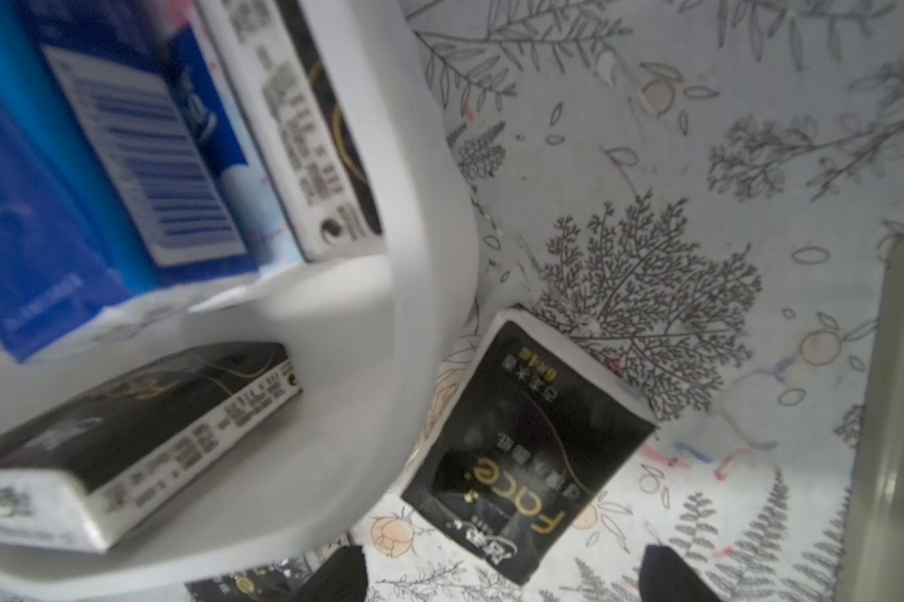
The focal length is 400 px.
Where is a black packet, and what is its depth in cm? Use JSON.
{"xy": [533, 438], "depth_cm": 10.0}
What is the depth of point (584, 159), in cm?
10.3
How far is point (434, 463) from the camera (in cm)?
11.1
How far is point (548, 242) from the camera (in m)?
0.11
